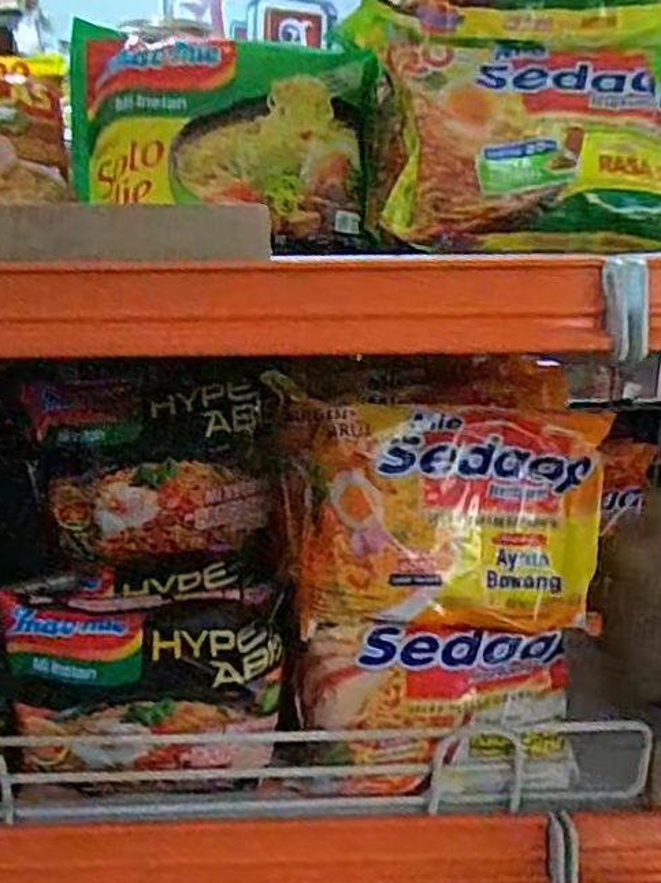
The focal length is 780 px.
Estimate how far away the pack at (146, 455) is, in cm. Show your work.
Edges: (38, 465), (269, 465)
Real span ~ 12.0 cm
Apparent span = 269 - 38 = 231 px
Depth = focal length * real span / apparent span = 780 * 12.0 / 231 = 40.5 cm
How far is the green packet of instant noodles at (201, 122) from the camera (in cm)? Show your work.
Edges: (71, 122), (364, 157)
Real span ~ 13.7 cm
Apparent span = sqrt((364 - 71)**2 + (157 - 122)**2) = 295 px
Depth = focal length * real span / apparent span = 780 * 13.7 / 295 = 36.2 cm
